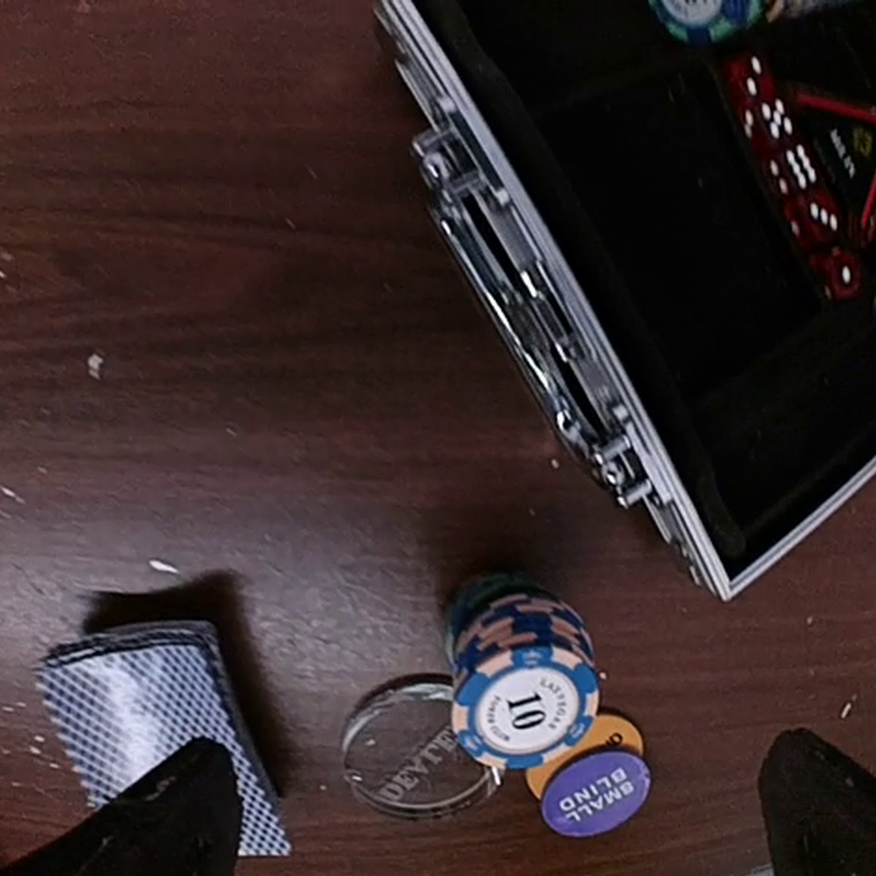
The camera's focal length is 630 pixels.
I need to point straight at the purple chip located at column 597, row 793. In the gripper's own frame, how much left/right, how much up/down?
Right: 4.1 cm and down: 13.3 cm.

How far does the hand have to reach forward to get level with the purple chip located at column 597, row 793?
9.0 cm.

